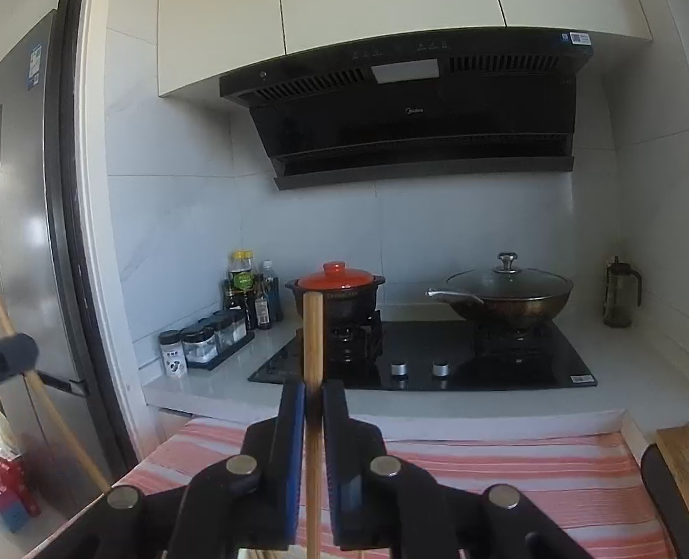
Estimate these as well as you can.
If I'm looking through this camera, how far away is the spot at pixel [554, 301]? 0.735 metres
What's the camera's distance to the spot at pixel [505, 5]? 0.618 metres
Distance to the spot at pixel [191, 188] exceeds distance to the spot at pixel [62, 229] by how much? 0.349 metres
